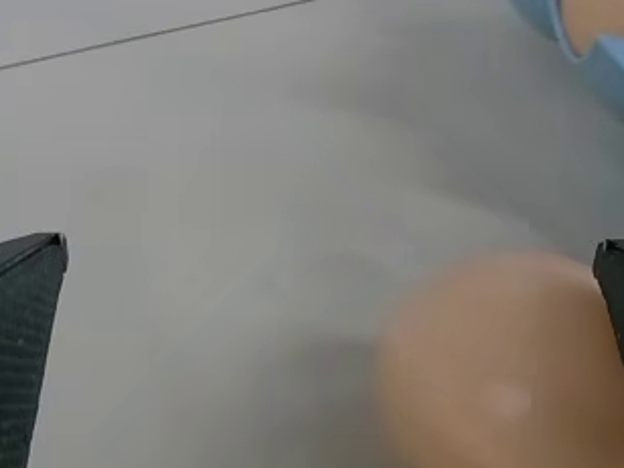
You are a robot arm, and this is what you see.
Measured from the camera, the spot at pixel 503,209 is 19 cm away.
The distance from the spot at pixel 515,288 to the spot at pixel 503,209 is 8 cm.
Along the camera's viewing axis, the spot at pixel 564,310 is 11 cm out.
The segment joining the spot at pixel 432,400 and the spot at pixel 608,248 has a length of 3 cm.
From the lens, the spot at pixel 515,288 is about 11 cm away.
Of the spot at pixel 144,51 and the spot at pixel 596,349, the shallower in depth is the spot at pixel 596,349.
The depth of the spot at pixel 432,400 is 11 cm.
